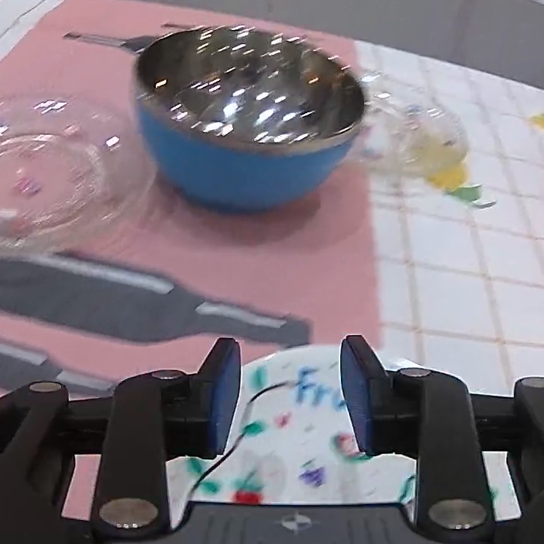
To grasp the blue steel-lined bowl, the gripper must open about 11.5 cm.
